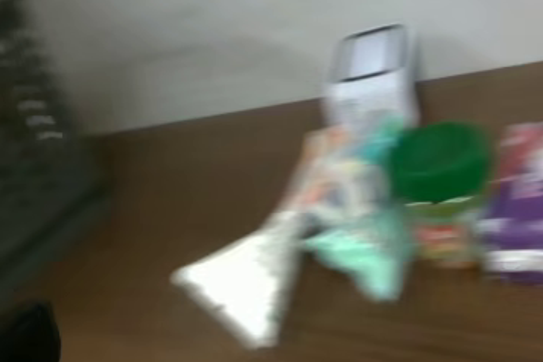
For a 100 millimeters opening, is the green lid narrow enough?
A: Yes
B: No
A
